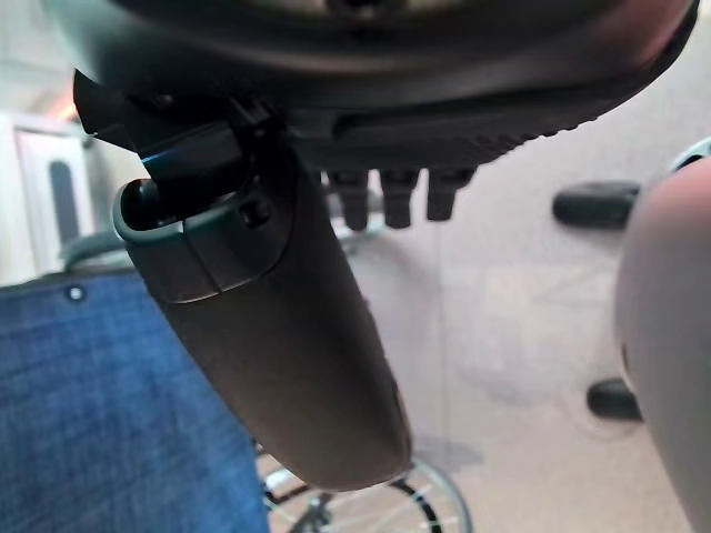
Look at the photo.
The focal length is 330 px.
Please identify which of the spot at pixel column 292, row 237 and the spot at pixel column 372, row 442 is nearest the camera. The spot at pixel column 292, row 237 is nearer the lens.
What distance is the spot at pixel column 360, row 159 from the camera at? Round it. Somewhere near 7 centimeters.
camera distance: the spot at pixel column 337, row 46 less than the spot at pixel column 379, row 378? yep
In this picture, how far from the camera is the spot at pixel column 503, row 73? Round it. 5 centimeters.
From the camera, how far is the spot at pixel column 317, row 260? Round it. I'd say 7 centimeters.
